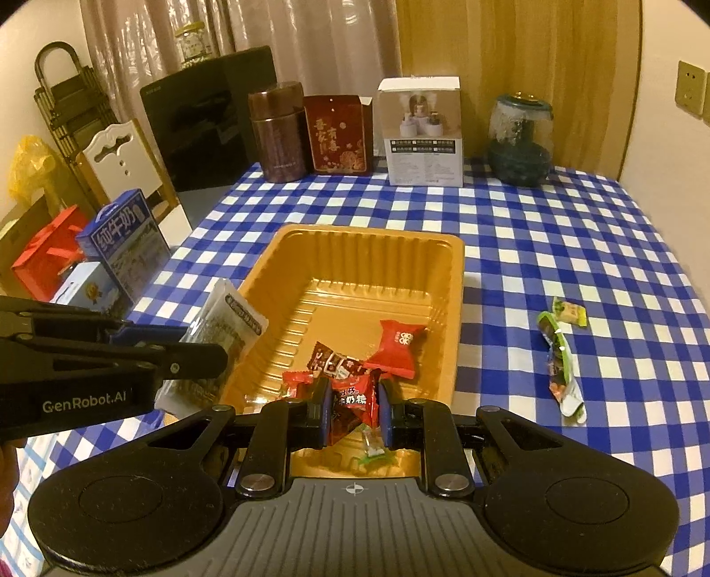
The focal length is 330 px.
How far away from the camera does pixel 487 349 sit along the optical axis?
0.32 meters

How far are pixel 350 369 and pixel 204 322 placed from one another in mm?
163

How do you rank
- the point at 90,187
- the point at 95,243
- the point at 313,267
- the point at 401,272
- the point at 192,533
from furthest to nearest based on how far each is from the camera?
the point at 90,187 > the point at 95,243 > the point at 313,267 > the point at 401,272 > the point at 192,533

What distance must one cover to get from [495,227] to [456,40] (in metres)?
0.38

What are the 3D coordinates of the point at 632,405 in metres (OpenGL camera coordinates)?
(0.283, -0.100, -0.238)

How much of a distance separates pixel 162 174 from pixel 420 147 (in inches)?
53.02

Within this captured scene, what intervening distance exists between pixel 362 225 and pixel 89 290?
709 mm

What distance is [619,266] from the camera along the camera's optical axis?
1.211ft

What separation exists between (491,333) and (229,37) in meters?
1.66

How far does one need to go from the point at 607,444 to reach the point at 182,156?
1.11m

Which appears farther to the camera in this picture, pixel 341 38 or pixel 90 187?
pixel 341 38

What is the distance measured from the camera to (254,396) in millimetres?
313

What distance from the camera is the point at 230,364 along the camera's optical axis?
7.51 inches

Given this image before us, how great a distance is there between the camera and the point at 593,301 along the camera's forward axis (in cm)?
33.6

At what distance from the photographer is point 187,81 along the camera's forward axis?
63.4 centimetres

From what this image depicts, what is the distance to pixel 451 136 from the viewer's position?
475mm

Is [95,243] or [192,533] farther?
[95,243]

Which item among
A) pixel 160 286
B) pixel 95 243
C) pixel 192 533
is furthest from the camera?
pixel 95 243

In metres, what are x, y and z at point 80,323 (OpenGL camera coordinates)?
(-0.145, -0.008, -0.132)

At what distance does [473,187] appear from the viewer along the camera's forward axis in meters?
0.54

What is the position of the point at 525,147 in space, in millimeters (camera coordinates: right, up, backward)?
(296, 276, -470)

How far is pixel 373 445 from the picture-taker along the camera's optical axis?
25.2 centimetres

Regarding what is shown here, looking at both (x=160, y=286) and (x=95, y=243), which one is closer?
(x=160, y=286)
